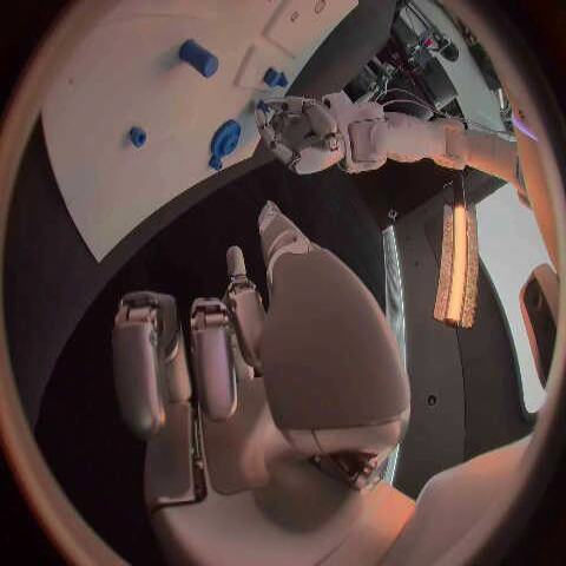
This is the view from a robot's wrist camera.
Input: Is the spot at (217, 159) in front of the spot at (205, 193), as seen from the camera?
Output: yes
Input: What distance separates the spot at (153, 272) from the camera?
Output: about 255 mm
Input: Which is closer to the camera if you compare the spot at (260, 110) and the spot at (238, 152)?
Output: the spot at (260, 110)
Input: Please report the distance between the lens and the spot at (176, 143).
Output: about 145 mm
Input: Could you check if the spot at (217, 188) is closer to the camera than 200 mm?
Output: no
Input: Estimate the true distance between the spot at (153, 272) and the spot at (176, 143).
Output: about 204 mm
